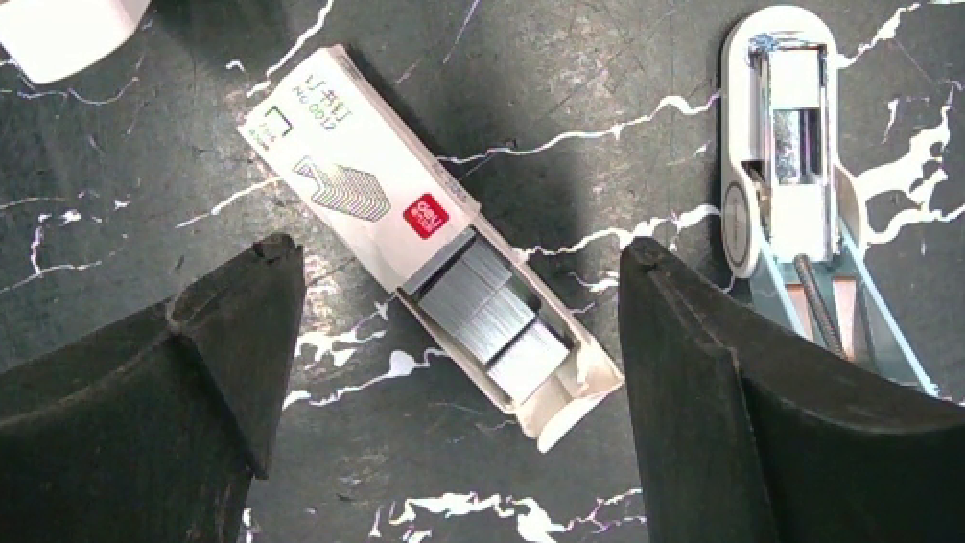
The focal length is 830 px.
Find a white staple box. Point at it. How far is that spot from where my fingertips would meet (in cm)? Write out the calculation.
Where the fingertips would meet: pixel (454, 253), depth ≈ 14.9 cm
White staple box: pixel (348, 156), depth ≈ 19.3 cm
Ahead = object depth − fingertip depth = 19.3 − 14.9 = 4.4 cm
Right of the fingertips ≈ -2.7 cm
Down from the fingertips ≈ -1.7 cm
Total distance = √(ahead² + right² + down²) = √(4.4² + (-2.7)² + (-1.7)²) = 5.4 cm
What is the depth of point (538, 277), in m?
0.22
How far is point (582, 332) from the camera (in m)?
0.21
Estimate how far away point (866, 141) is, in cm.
21.5
